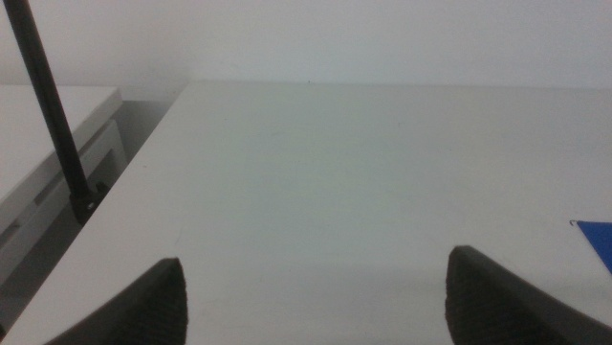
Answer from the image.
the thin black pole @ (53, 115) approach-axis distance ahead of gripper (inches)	11
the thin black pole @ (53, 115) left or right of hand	left
